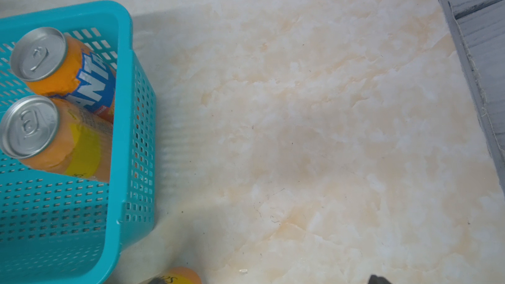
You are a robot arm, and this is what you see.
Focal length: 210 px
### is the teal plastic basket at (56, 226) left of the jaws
yep

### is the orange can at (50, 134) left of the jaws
yep

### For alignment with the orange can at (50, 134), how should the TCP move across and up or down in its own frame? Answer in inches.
left by 7.3 inches / up by 1.1 inches

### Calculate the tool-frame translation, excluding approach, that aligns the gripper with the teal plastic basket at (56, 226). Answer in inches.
left by 11.3 inches / down by 4.3 inches

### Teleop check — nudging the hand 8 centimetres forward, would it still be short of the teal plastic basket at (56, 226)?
yep

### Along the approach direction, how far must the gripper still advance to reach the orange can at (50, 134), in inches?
roughly 4.1 inches

